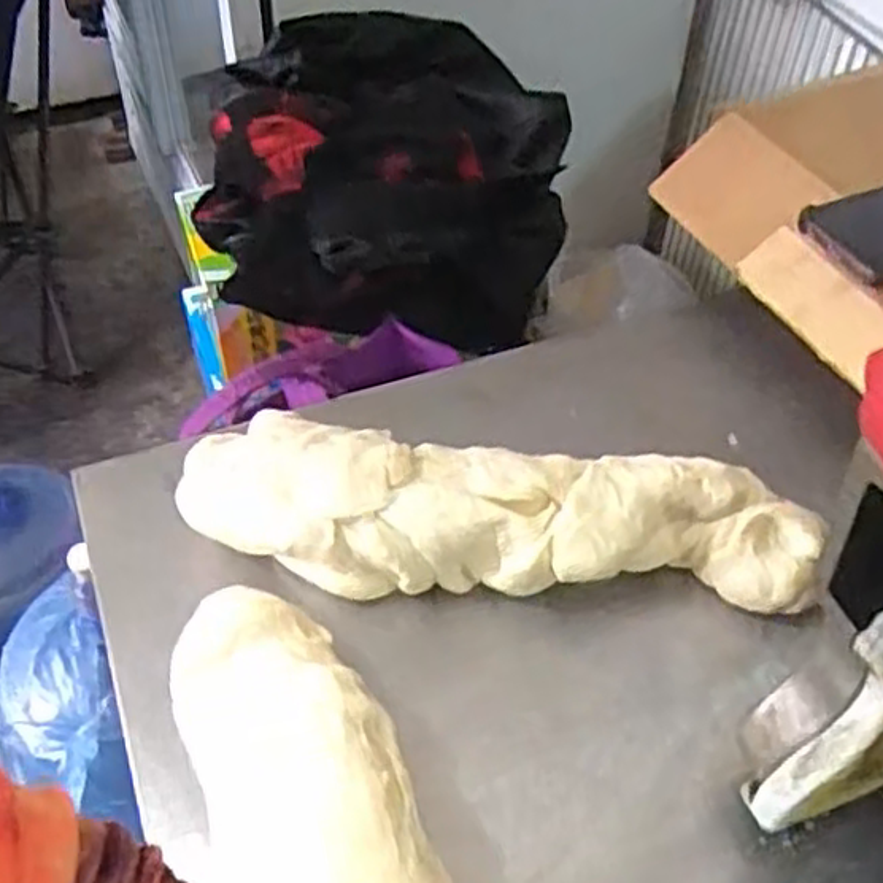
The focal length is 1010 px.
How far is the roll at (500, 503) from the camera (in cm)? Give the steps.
Edges: (176, 486), (823, 556)
True size ≈ 37.0 cm
Size in the image = √((823 - 176)² + (556 - 486)²) = 651 px
Distance from the camera = focal length × true size / size in the image = 1010 × 37.0 / 651 = 57.4 cm
